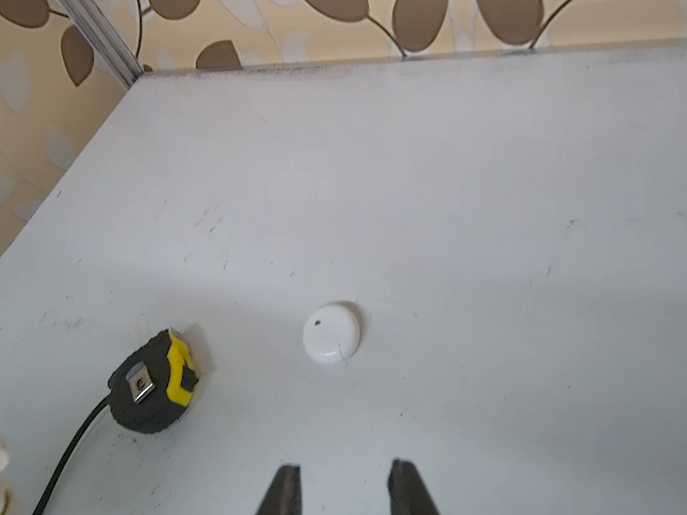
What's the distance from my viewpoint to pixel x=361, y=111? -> 53 cm or so.
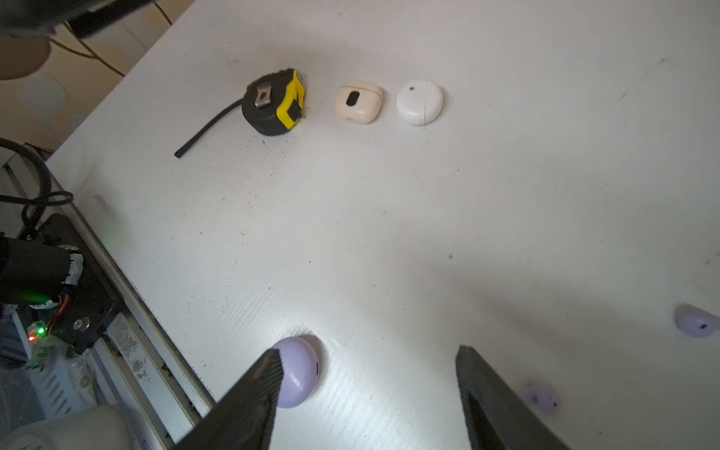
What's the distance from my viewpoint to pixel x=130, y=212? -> 33 cm or so.
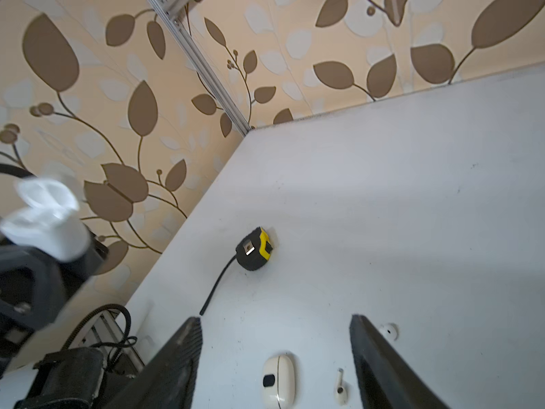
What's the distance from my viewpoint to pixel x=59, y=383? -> 33 cm or so.
